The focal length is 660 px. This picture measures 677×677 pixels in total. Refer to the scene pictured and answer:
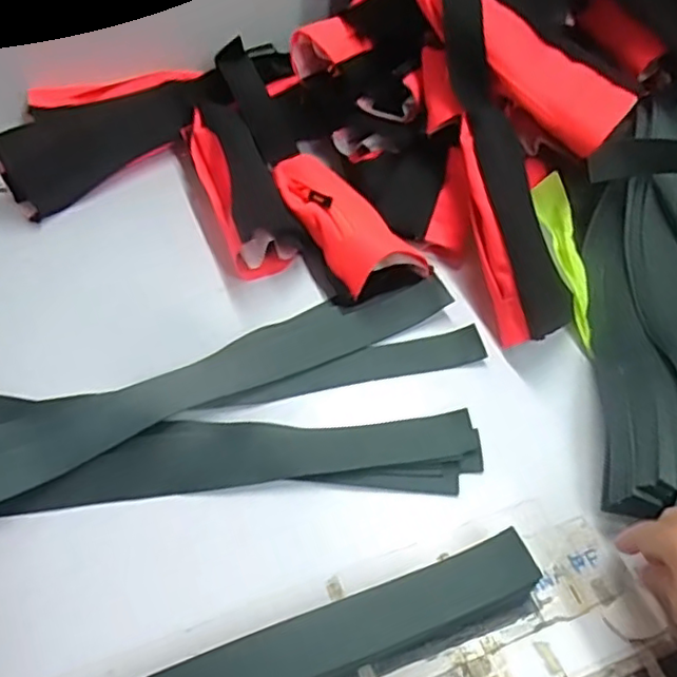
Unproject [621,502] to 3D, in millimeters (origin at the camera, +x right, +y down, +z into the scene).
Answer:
(199, 116, 463)

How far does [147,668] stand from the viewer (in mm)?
433

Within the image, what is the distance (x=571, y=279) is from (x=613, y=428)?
167 mm

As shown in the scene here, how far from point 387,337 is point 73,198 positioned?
39.9cm

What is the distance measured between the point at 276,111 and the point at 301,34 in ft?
0.278

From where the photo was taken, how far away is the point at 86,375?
60.0cm

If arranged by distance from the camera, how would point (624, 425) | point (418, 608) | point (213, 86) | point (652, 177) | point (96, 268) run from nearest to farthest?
point (418, 608) → point (624, 425) → point (652, 177) → point (96, 268) → point (213, 86)

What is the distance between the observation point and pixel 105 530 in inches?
19.52

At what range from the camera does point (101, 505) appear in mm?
509

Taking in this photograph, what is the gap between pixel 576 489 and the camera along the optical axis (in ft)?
1.691

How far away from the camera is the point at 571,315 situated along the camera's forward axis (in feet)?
1.999

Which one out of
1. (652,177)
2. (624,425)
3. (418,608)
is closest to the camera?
(418,608)

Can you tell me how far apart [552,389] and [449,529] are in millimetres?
165

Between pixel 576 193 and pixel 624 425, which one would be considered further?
pixel 576 193

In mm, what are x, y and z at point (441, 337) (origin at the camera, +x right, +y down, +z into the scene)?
(94, 0, 600)

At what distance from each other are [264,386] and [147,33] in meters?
0.568

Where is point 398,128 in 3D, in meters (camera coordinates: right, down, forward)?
(0.064, -0.226, 0.705)

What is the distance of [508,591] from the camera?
442 mm

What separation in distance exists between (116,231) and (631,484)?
0.556m

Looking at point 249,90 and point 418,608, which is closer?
point 418,608

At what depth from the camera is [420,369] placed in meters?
0.590

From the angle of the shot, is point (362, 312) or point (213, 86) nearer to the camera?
point (362, 312)

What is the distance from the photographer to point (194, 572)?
1.552 feet
